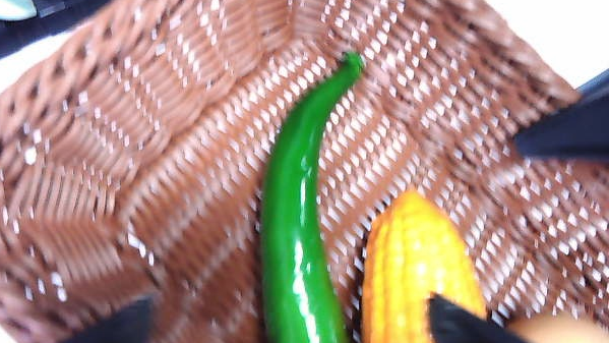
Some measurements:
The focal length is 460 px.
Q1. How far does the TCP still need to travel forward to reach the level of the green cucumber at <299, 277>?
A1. approx. 0.062 m

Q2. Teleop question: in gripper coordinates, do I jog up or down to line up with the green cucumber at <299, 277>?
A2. down

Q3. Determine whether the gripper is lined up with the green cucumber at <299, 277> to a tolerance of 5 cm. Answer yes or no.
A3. yes

